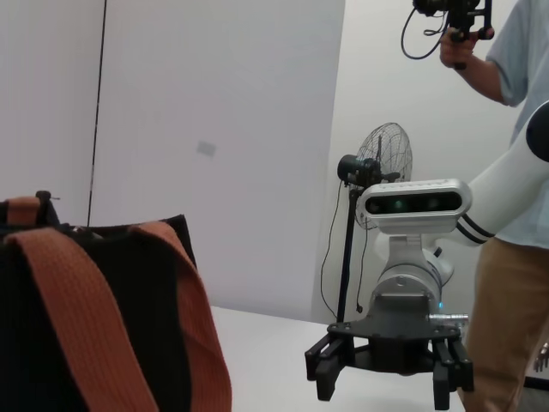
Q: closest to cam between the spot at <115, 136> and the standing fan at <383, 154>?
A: the spot at <115, 136>
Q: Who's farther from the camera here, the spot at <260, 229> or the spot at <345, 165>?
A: the spot at <345, 165>
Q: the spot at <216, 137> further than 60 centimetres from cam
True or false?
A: true
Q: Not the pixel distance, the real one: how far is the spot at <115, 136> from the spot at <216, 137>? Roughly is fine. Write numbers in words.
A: seventeen centimetres
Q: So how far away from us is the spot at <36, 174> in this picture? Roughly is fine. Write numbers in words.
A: seventy-two centimetres
